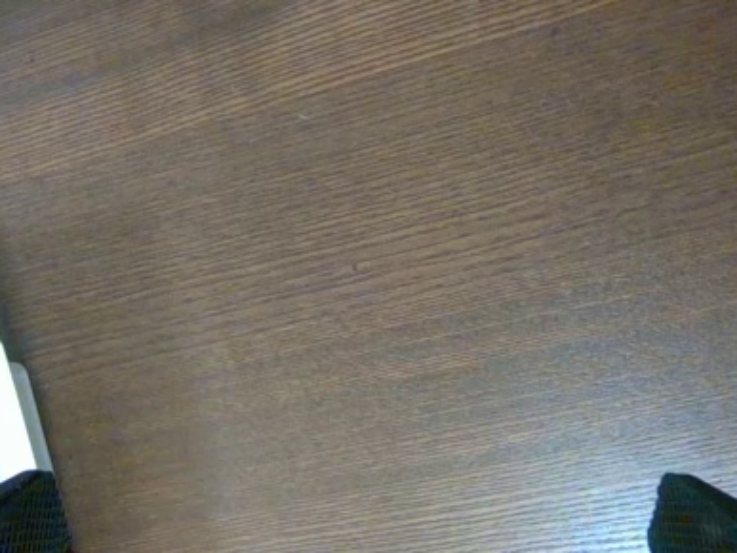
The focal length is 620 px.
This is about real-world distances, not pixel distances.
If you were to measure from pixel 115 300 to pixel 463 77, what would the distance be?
199mm

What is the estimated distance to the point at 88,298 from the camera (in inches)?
12.02

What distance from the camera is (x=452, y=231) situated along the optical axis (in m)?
0.28

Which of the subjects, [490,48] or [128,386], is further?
[128,386]

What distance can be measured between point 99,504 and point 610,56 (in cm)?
32.5

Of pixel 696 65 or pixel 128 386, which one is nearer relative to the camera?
pixel 696 65

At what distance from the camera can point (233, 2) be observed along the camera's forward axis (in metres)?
0.29

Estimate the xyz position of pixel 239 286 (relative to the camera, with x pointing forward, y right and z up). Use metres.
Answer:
(0.297, -0.063, -0.005)

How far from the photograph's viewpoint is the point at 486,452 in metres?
0.29

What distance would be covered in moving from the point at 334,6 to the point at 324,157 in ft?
0.23

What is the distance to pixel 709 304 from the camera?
0.27 metres

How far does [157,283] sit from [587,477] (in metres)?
0.22

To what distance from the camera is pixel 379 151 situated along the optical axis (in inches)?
11.31

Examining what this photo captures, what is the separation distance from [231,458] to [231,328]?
0.06 metres

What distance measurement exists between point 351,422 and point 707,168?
195 mm

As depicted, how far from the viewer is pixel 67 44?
0.30m

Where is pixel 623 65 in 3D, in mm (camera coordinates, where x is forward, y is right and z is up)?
(274, 112, 93)

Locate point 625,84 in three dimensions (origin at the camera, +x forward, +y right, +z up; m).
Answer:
(0.275, 0.113, 0.084)

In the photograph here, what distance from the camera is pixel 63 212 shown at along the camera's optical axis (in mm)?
305

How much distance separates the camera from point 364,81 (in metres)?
0.29
